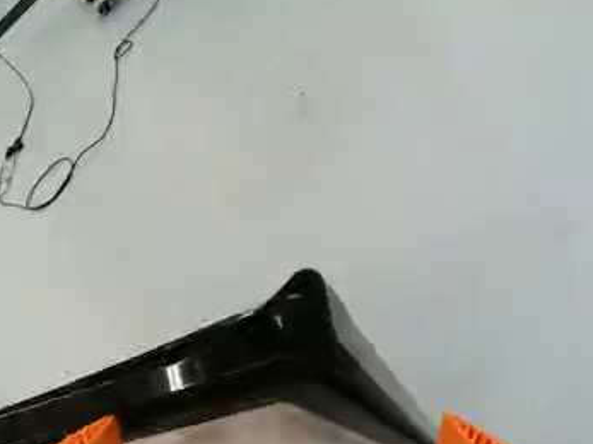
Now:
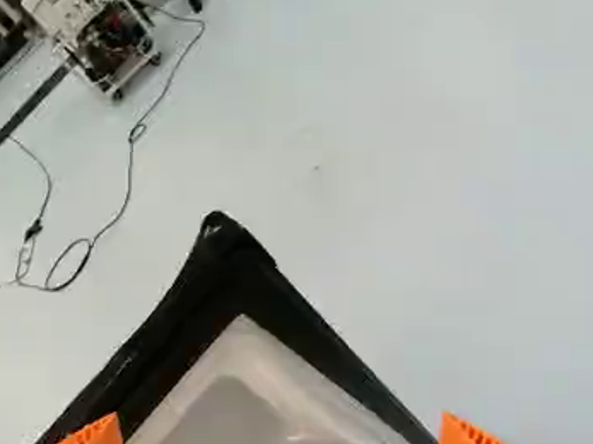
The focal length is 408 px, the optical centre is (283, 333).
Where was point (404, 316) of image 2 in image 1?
[371, 241]
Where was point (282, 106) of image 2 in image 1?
[274, 28]
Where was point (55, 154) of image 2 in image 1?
[38, 68]
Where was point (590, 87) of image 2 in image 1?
[574, 25]
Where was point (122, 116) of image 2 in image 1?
[108, 31]
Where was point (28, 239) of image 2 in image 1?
[9, 157]
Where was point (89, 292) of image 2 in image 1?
[71, 214]
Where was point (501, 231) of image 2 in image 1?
[470, 162]
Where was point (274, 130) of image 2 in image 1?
[264, 53]
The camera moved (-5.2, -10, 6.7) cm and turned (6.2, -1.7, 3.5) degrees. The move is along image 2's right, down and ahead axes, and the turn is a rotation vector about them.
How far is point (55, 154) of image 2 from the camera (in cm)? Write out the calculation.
Same point in image 1: (38, 68)
Lens distortion: small
Without the rotation = (38, 68) rotated by (-6.2, 1.7, -3.5) degrees = (55, 144)
Shift in y = 144 - 154 = -10 px
Pixels from centre = 144 - 333 = -189 px
Depth = (focal length * move down - pixels from centre * move ahead) / shift = (408 * (-10) - (-189) * 6.7) / (-10) = (-4080 - (-1266.3)) / (-10) = -2813.7 / (-10) = 281.4 cm
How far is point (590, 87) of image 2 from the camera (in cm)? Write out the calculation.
Same point in image 1: (574, 25)
Lens distortion: too large to triangulate
Depth: about 105.8 cm
